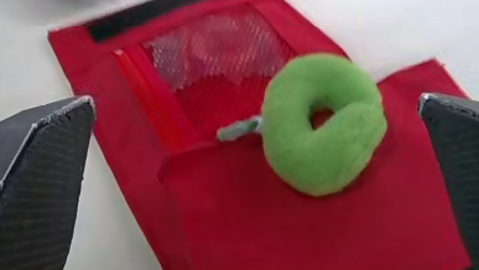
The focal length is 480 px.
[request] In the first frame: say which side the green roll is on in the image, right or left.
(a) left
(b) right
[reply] b
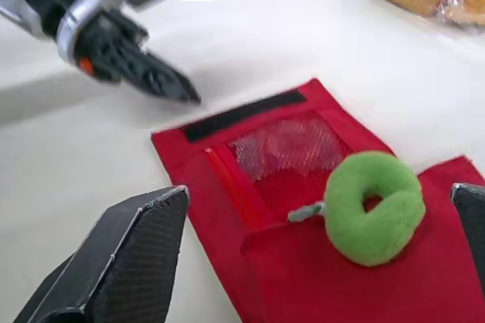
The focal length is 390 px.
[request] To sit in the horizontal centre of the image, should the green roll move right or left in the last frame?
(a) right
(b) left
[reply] b
